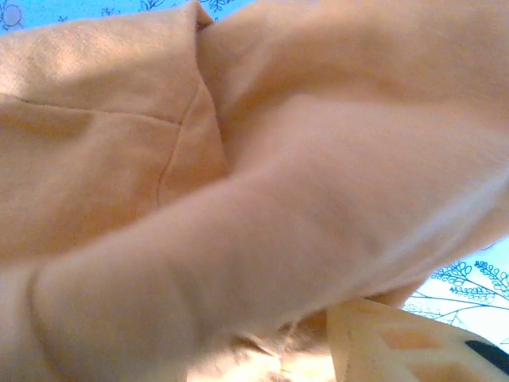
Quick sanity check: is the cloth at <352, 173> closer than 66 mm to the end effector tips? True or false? True.
